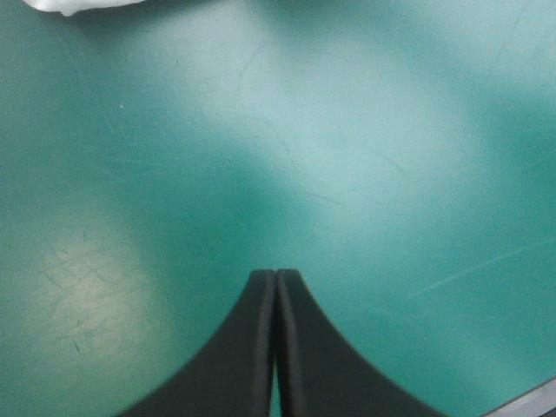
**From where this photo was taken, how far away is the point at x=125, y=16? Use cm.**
25 cm.

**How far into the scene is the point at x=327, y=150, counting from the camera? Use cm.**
26 cm.

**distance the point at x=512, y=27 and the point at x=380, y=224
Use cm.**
14 cm.

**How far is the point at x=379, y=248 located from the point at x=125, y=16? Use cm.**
20 cm.

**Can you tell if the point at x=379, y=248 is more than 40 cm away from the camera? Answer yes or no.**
No.

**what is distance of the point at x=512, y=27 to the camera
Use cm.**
26 cm.

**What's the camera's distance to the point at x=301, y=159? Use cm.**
26 cm.

